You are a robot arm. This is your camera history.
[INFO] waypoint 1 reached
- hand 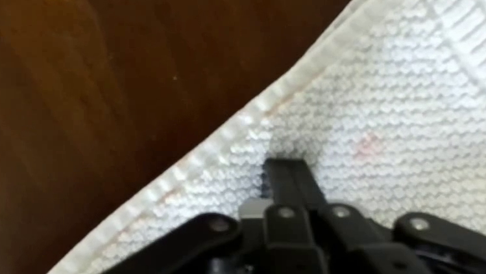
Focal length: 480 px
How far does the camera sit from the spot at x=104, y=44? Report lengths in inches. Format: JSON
{"value_in": 6.0}
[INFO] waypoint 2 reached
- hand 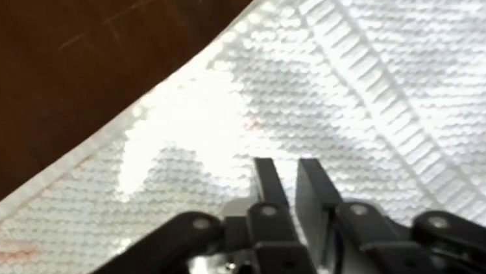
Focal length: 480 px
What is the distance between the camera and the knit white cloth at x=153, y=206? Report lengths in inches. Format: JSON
{"value_in": 8.0}
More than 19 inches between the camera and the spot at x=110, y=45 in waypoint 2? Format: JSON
{"value": false}
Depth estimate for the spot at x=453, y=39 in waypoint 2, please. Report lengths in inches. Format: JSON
{"value_in": 8.2}
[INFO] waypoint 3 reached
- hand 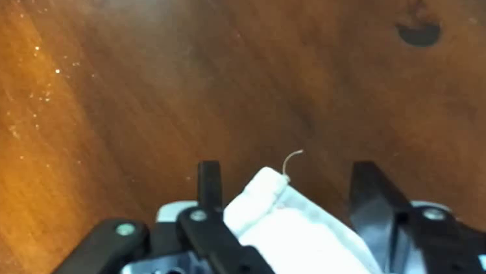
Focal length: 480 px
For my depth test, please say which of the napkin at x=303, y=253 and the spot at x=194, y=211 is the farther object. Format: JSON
{"value": "napkin at x=303, y=253"}
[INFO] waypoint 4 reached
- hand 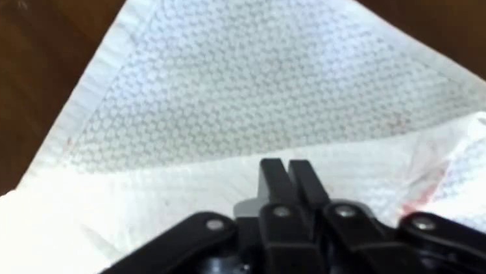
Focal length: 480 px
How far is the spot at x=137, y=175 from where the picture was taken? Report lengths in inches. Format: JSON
{"value_in": 8.5}
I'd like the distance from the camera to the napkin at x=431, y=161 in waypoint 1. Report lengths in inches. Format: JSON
{"value_in": 7.4}
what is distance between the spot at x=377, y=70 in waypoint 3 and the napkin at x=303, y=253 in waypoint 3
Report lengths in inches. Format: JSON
{"value_in": 3.4}
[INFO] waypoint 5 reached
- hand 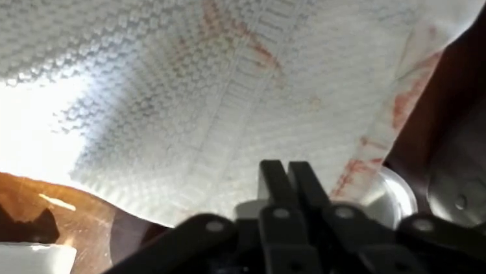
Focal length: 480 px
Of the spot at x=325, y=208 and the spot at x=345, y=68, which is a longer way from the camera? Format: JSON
{"value": "spot at x=345, y=68"}
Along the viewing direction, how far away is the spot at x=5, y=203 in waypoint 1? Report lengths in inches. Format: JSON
{"value_in": 6.1}
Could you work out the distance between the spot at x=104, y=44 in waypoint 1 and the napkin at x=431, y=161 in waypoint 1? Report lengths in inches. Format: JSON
{"value_in": 5.0}
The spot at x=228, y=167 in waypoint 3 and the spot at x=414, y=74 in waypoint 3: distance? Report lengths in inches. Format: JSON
{"value_in": 3.5}
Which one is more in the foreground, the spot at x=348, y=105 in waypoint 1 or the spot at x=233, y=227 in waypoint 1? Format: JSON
{"value": "spot at x=233, y=227 in waypoint 1"}
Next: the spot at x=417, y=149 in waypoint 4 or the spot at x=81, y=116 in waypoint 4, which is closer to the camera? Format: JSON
{"value": "spot at x=81, y=116 in waypoint 4"}
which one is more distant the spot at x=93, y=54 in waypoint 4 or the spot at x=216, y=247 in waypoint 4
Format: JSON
{"value": "spot at x=93, y=54 in waypoint 4"}
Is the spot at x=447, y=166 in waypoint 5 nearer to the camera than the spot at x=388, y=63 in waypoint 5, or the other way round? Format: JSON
{"value": "spot at x=388, y=63 in waypoint 5"}
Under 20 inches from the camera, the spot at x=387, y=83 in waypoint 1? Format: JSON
{"value": true}
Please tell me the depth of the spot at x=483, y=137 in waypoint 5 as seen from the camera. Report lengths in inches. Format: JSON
{"value_in": 10.6}
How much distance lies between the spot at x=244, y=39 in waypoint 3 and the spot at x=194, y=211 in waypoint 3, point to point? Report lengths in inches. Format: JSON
{"value_in": 3.9}
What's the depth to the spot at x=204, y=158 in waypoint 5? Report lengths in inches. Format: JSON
{"value_in": 9.0}
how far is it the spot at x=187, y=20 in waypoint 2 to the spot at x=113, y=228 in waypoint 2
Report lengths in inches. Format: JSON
{"value_in": 3.8}
